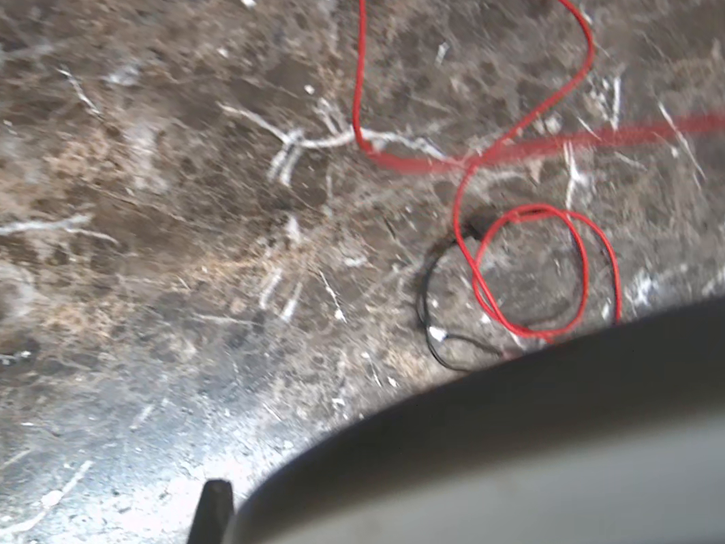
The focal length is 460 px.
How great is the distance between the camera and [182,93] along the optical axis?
223mm

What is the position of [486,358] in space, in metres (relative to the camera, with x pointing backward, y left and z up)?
(-0.360, -0.081, -0.056)

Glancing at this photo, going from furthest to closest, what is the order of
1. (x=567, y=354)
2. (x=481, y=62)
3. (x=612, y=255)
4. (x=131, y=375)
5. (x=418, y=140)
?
1. (x=612, y=255)
2. (x=481, y=62)
3. (x=418, y=140)
4. (x=131, y=375)
5. (x=567, y=354)

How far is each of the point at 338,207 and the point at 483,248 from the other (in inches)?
4.56

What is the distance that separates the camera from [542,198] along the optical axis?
1.243ft

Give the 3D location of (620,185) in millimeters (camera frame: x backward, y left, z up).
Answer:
(-427, -195, 66)

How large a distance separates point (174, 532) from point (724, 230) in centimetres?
52.5

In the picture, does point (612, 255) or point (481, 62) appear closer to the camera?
point (481, 62)

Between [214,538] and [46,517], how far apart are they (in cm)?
19.8

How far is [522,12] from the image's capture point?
354mm

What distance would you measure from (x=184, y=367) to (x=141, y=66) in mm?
151

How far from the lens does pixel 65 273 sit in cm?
19.8

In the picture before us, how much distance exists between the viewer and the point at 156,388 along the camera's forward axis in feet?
0.749

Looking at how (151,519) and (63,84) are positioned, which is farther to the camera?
(151,519)

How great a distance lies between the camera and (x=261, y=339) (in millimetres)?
261

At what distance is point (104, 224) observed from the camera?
8.12 inches

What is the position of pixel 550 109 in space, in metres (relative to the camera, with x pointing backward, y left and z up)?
(-0.377, -0.130, 0.113)

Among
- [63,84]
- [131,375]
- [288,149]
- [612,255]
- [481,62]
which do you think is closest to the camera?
[63,84]

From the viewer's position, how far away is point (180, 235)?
9.02 inches

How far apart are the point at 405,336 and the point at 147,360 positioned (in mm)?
166

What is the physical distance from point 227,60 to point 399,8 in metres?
0.121

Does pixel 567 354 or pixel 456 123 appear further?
pixel 456 123

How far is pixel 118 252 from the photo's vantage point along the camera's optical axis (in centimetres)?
21.1
